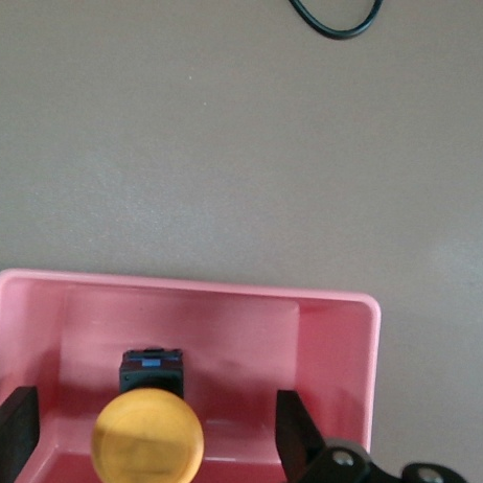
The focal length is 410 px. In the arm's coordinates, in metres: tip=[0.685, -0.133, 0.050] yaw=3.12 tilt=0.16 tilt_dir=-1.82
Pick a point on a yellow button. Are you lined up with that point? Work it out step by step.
Yellow button: pixel (146, 434)
Where the gripper would land: (161, 399)
Error right in the image ≈ -0.005 m
Error up in the image ≈ -0.003 m
Image right, in the arm's axes = (cos(yaw), sin(yaw)) = (cos(3.12), sin(3.12)) = (-1.000, 0.022)
Image up, in the arm's axes = (-sin(yaw), cos(yaw)) = (-0.022, -1.000)
Move = error right × image right + error up × image up = -0.005 × (-1.000, 0.022) + (-0.003) × (-0.022, -1.000) = (0.005, 0.003) m
Target = tip + move = (0.685, -0.133) + (0.005, 0.003) = (0.690, -0.130) m
Length of the move = √(0.005² + 0.003²) = 0.006 m
Lined up (within 0.02 m)? 0.006 < 0.02, so yes
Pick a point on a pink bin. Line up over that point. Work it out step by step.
Pink bin: pixel (63, 326)
Where the gripper would land: (161, 399)
Error right in the image ≈ -0.053 m
Error up in the image ≈ 0.023 m
Image right, in the arm's axes = (cos(yaw), sin(yaw)) = (cos(3.12), sin(3.12)) = (-1.000, 0.022)
Image up, in the arm's axes = (-sin(yaw), cos(yaw)) = (-0.022, -1.000)
Move = error right × image right + error up × image up = -0.053 × (-1.000, 0.022) + 0.023 × (-0.022, -1.000) = (0.052, -0.024) m
Target = tip + move = (0.685, -0.133) + (0.052, -0.024) = (0.737, -0.157) m
Length of the move = √(0.052² + (-0.024)²) = 0.057 m
Lined up to begin with (within 0.02 m)? 0.057 ≥ 0.02, so no
